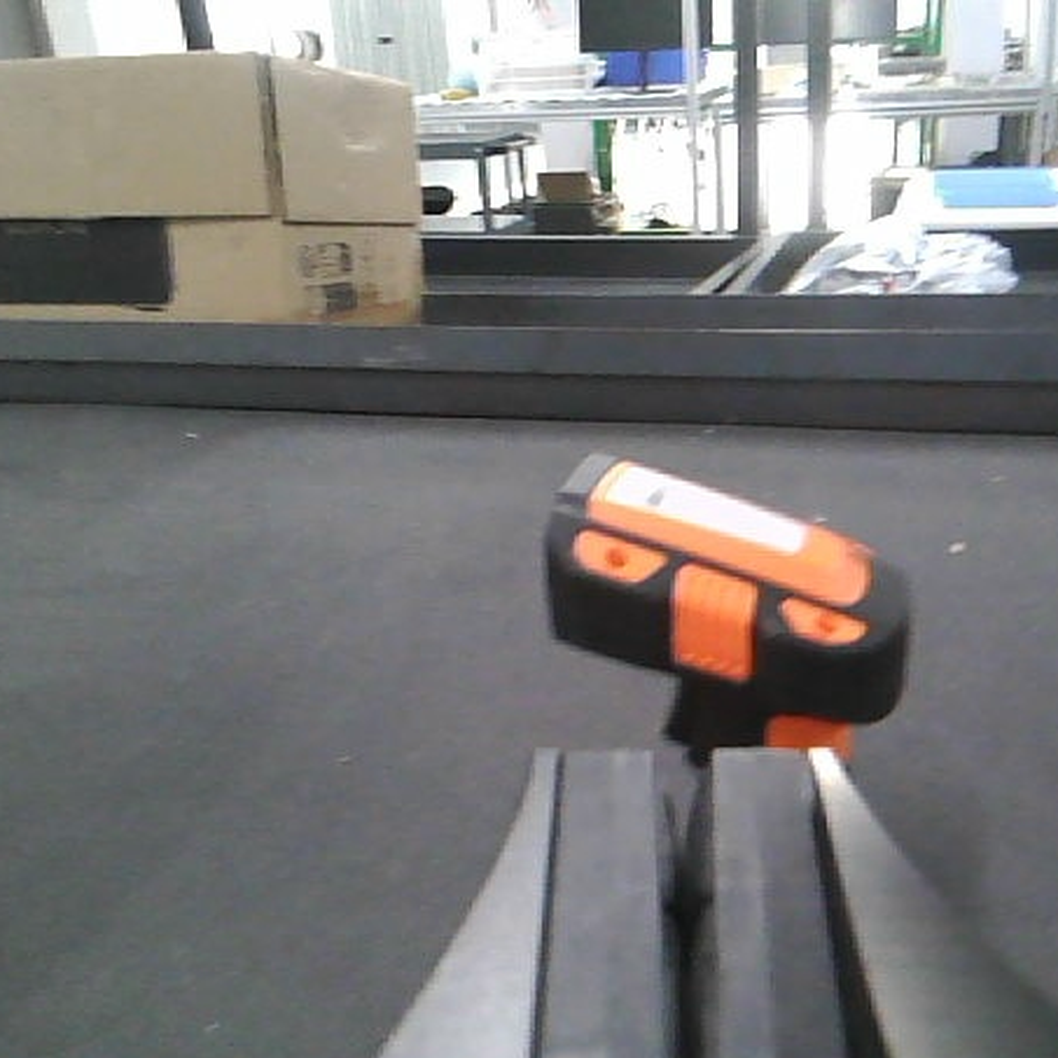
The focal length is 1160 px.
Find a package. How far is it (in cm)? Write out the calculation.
Location: (239, 188)
Opposite edges: (178, 54), (178, 318)
Apparent size = 318 - 54 = 264 px
True size ≈ 22.1 cm
Distance from the camera = focal length * true size / apparent size = 1160 * 22.1 / 264 = 97.1 cm
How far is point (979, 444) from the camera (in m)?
0.867
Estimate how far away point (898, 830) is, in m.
0.468
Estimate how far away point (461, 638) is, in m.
0.633
